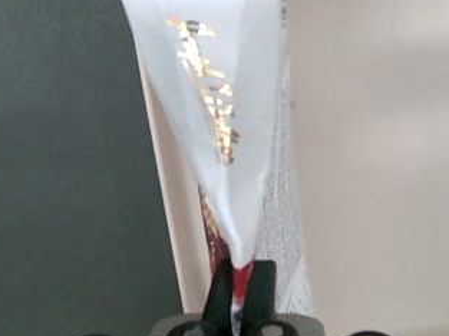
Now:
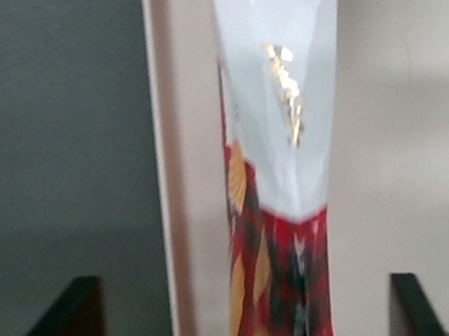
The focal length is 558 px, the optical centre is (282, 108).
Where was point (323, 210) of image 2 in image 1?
moved
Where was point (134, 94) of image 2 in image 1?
[123, 43]
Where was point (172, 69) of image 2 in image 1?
hidden
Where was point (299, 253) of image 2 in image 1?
moved
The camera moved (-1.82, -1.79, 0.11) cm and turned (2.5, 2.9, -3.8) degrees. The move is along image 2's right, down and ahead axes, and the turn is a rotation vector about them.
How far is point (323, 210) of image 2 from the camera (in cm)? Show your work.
Same point in image 1: it moved, so can't triangulate
Estimated depth ≈ 16.2 cm
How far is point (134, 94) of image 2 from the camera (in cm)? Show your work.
Same point in image 1: (123, 43)
Lens distortion: small
With the camera's turn undone = (123, 43) rotated by (-2.5, -2.9, 3.8) degrees = (97, 55)
Shift in y = 55 − 94 = -39 px
Pixels from centre = 55 − 108 = -53 px
Depth = (focal length × move down − pixels from centre × move ahead) / shift = (558 × (-1.79) − (-53) × 0.11) / (-39) = (-998.82 − (-5.83)) / (-39) = -992.99 / (-39) = 25.5 cm
